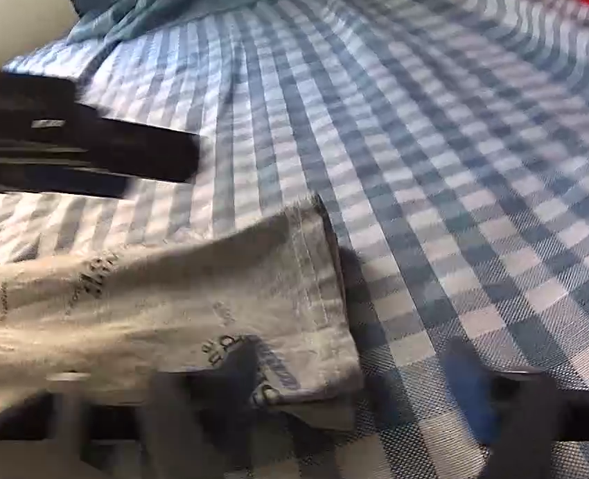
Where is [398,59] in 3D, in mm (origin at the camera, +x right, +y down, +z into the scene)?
(91, -161, 437)

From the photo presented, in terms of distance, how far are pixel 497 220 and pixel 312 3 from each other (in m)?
0.586

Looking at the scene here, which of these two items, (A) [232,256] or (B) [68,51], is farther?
(B) [68,51]

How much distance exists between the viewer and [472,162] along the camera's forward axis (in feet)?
0.963

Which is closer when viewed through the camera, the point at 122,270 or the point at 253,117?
the point at 122,270

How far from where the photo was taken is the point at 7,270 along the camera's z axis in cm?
29.4

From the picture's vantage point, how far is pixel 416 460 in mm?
162

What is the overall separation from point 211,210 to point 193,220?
0.013 meters

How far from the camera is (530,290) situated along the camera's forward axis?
206mm

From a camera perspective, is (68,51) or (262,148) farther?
(68,51)

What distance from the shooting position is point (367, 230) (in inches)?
10.58

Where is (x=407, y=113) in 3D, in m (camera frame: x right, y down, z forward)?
(0.081, -0.092, 0.363)

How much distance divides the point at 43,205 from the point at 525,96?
39.8cm

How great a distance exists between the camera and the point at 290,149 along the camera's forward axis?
0.365 m

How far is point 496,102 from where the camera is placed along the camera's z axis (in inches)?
13.57

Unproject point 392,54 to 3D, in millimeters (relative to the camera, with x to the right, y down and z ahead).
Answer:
(87, -169, 445)

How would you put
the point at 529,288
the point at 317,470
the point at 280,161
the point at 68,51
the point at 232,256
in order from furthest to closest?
the point at 68,51
the point at 280,161
the point at 232,256
the point at 529,288
the point at 317,470

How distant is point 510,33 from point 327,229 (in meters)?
0.323

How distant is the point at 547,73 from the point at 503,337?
269 millimetres

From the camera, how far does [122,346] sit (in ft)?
0.750

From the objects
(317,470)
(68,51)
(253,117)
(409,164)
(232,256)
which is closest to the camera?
(317,470)

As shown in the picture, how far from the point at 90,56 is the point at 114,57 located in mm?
110

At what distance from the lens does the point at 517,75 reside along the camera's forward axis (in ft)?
1.217
